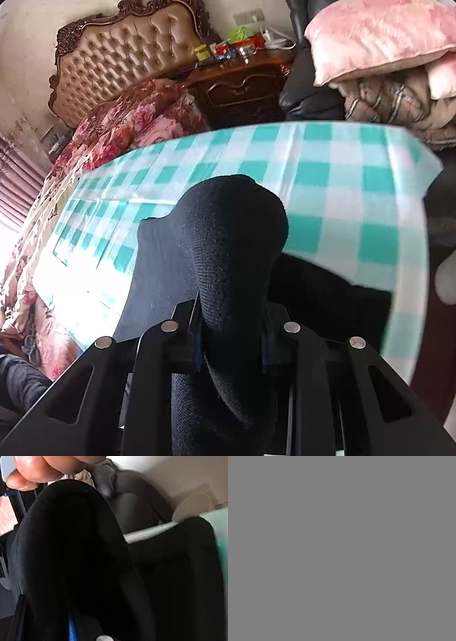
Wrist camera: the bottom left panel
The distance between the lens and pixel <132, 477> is 40 inches.
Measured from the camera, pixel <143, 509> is 38 inches away.
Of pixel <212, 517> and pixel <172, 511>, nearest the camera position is pixel <212, 517>.
